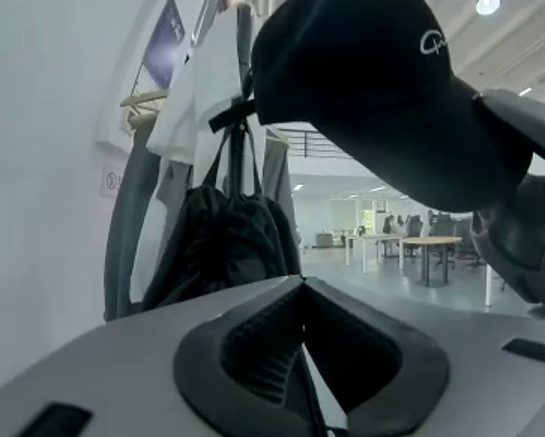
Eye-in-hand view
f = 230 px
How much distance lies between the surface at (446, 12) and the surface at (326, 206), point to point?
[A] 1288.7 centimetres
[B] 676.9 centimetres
[B]
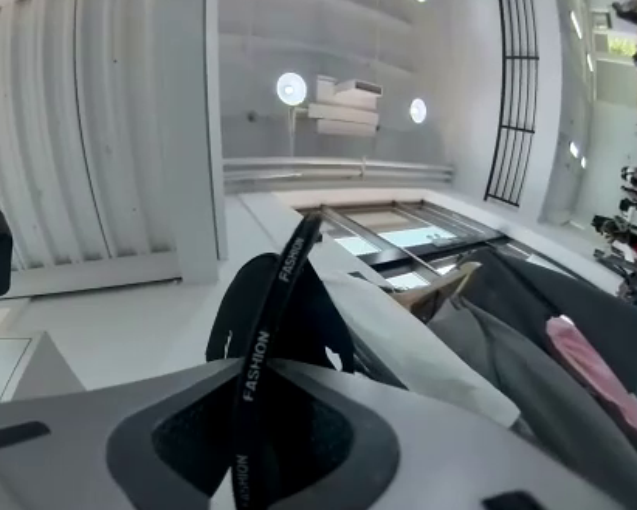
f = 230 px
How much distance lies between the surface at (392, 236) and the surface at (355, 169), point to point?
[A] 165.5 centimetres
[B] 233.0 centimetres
[A]
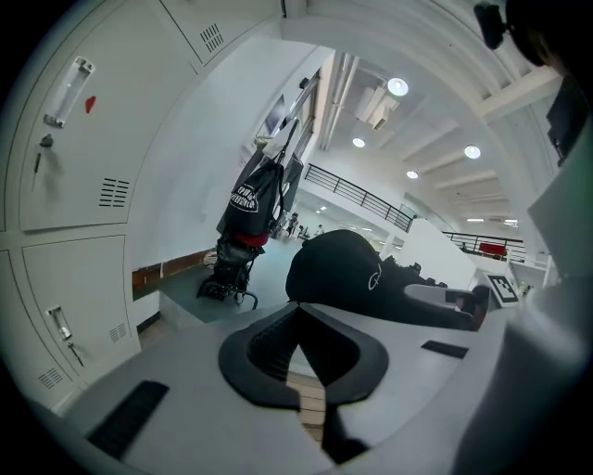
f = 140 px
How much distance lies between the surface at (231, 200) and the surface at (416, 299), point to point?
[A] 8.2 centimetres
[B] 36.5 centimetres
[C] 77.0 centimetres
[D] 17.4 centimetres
[C]
